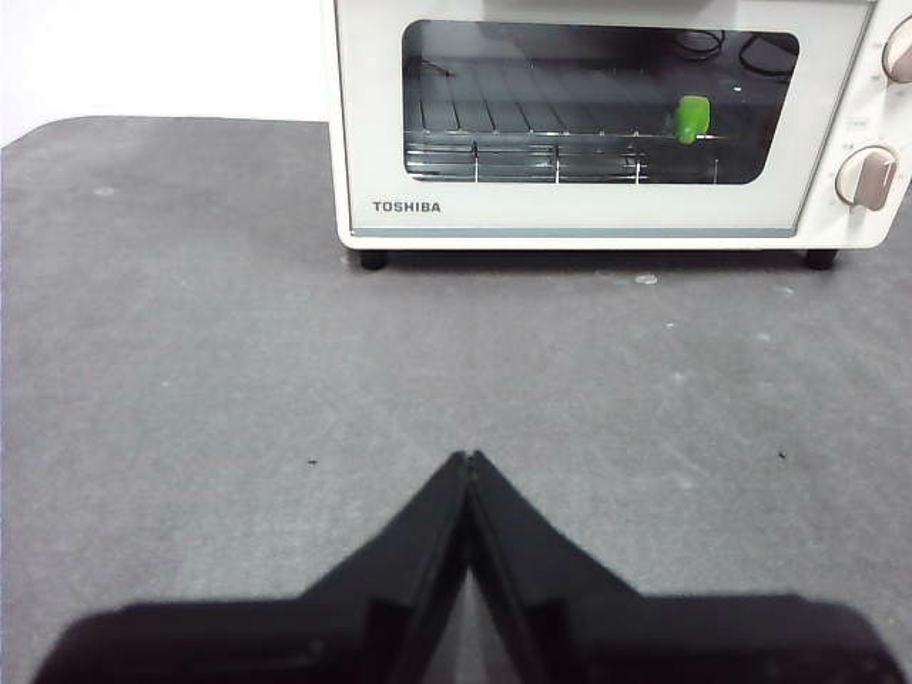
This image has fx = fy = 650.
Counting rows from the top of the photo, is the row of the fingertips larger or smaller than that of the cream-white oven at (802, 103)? larger
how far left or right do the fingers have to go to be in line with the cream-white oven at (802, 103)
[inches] 7.7 inches to the right
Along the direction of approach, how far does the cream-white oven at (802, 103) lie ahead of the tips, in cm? roughly 30.1 centimetres
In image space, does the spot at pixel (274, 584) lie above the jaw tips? no
